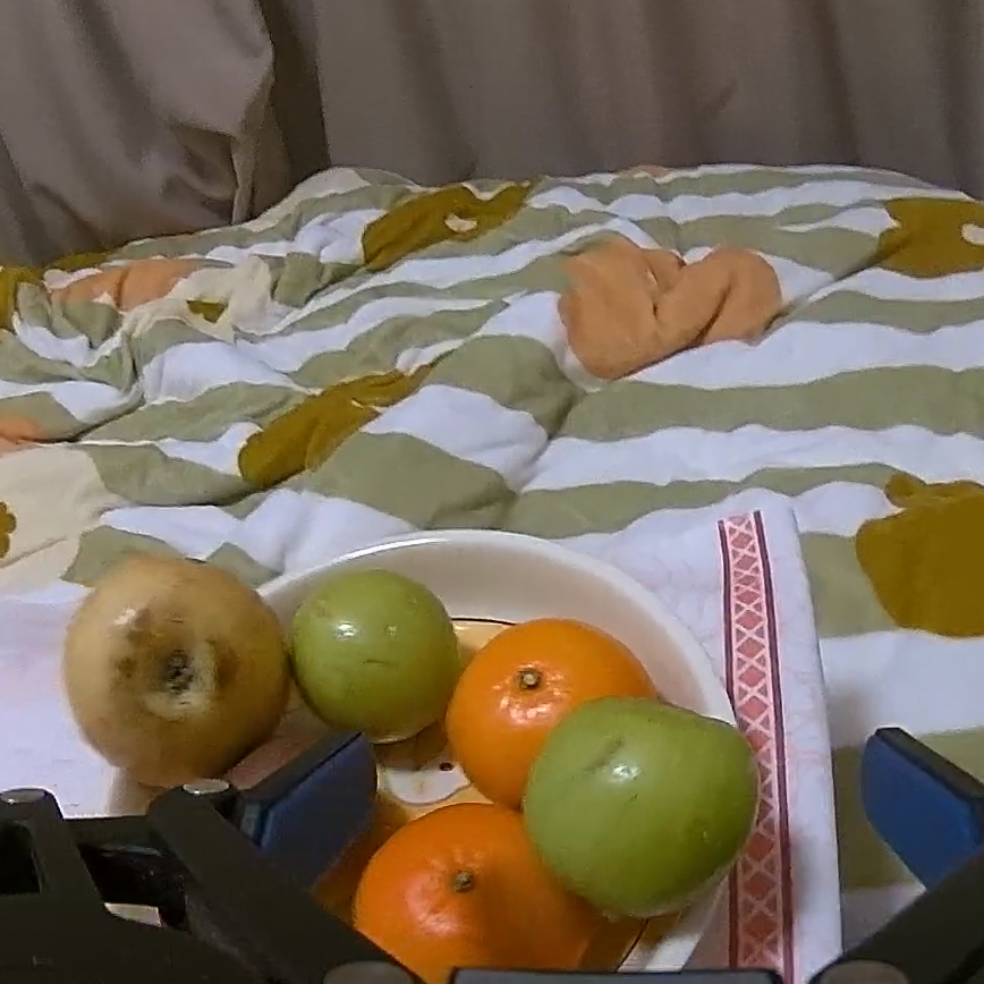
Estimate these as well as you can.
If a scanner read the photo column by column starting from the right, which would it reach first: the green apple seen at column 642, row 795 or the yellow-brown round fruit seen at column 176, row 652?
=> the green apple
Would shifting the yellow-brown round fruit seen at column 176, row 652 a little to the right in the picture bring it closer to the green apple seen at column 642, row 795 there?
=> yes
